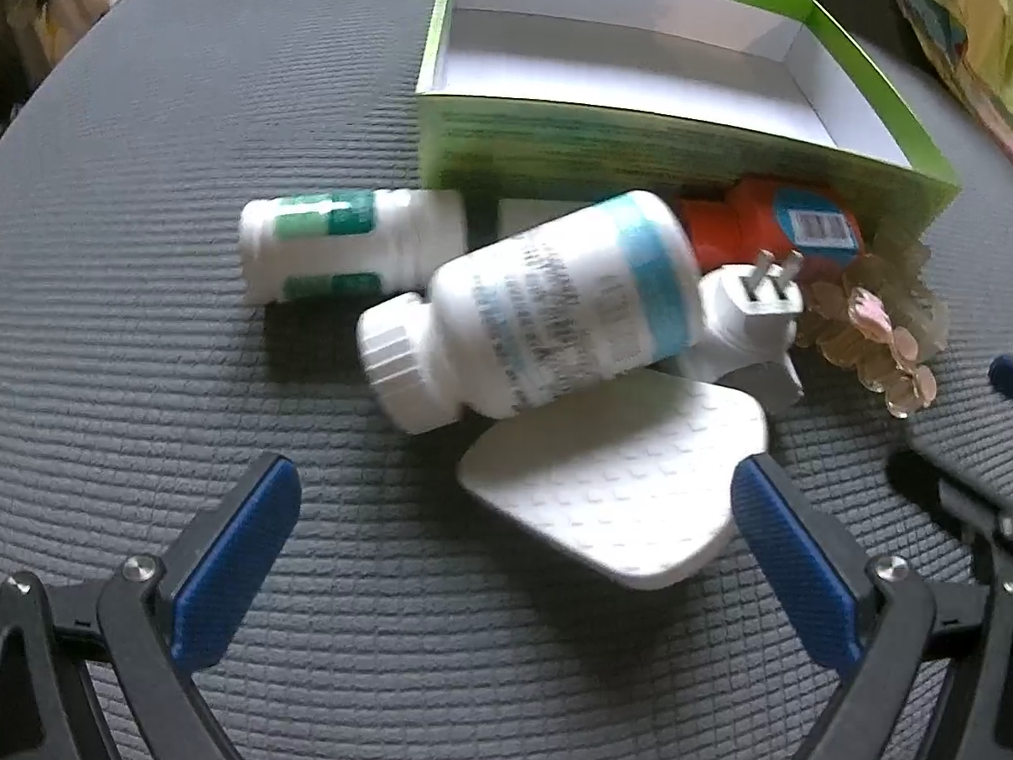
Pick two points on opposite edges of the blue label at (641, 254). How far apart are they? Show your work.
Actual size ≈ 4.9 cm
Opposite edges: (620, 196), (678, 352)
Size in pixels = √((678 - 620)² + (352 - 196)²) = 166 px
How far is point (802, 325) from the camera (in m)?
0.205
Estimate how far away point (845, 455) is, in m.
0.184
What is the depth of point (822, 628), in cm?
6.3
